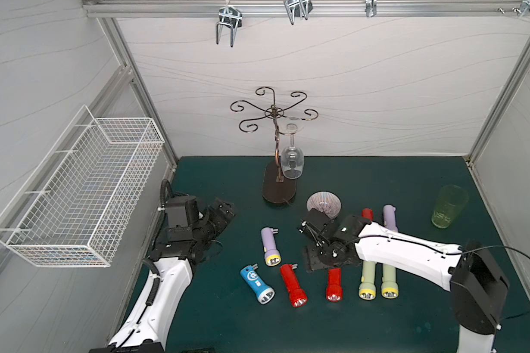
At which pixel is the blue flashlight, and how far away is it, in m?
(263, 294), 0.854 m
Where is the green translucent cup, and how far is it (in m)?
(453, 197), 0.984 m
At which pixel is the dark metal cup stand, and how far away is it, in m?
(277, 114), 0.918 m
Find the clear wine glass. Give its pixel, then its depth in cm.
(291, 156), 91.2 cm
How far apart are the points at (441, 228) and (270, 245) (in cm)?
56.1
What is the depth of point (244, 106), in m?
0.924
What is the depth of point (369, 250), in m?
0.579
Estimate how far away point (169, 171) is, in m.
1.260
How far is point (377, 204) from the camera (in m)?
1.069
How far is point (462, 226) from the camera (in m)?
1.047
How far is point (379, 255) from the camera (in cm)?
56.9
